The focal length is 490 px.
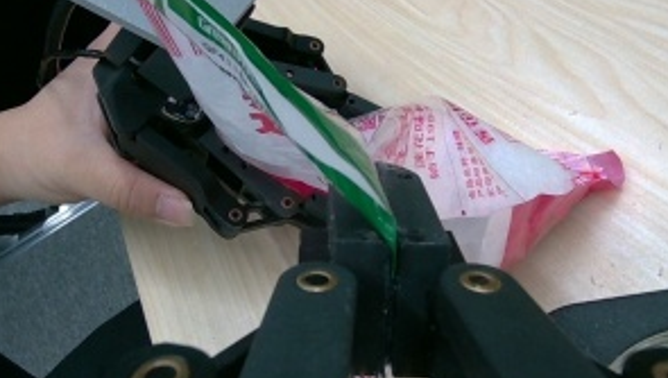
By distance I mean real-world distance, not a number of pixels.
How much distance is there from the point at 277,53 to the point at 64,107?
0.10 metres

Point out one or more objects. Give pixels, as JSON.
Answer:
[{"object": "bag", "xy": [460, 166]}]

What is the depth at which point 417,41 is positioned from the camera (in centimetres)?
29.8

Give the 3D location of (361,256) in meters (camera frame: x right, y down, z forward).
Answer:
(0.004, 0.011, 0.079)

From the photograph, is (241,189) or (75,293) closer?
(241,189)

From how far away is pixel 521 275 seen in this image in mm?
200

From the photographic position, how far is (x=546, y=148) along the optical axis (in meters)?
0.23

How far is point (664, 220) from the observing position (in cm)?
19.4

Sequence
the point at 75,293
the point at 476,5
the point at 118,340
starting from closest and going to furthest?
the point at 476,5 < the point at 118,340 < the point at 75,293

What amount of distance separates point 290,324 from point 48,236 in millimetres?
1454

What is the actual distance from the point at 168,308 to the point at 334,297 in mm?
207

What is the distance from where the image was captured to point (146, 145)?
0.19m

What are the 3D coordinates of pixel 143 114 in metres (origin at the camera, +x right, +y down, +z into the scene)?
(-0.074, -0.029, 0.188)

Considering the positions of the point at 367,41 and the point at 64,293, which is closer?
the point at 367,41

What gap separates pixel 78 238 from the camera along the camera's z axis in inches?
49.49

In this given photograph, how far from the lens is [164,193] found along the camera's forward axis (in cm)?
20.7

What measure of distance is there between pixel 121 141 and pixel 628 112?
0.730 ft

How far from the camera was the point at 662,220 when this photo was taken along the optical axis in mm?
195
